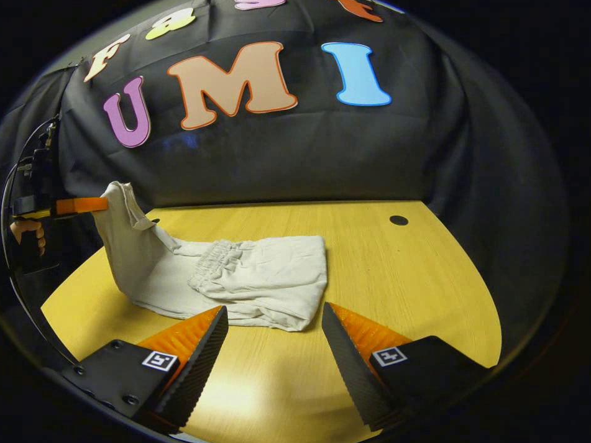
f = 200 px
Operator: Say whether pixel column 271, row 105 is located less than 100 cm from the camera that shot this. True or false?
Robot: True
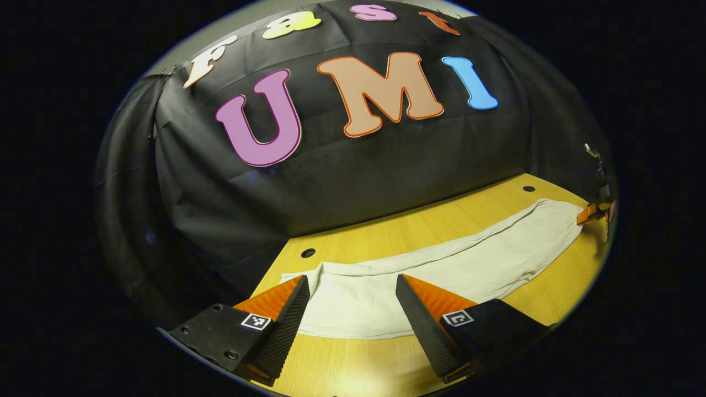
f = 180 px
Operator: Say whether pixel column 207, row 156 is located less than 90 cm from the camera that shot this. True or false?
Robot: True
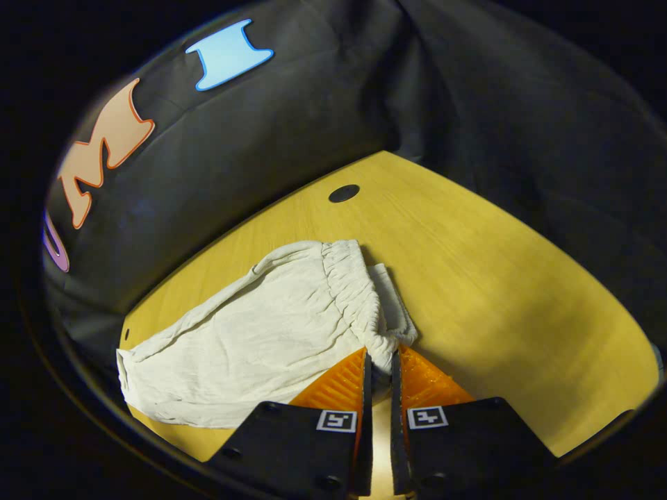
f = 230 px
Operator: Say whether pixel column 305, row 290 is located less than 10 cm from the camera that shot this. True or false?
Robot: False
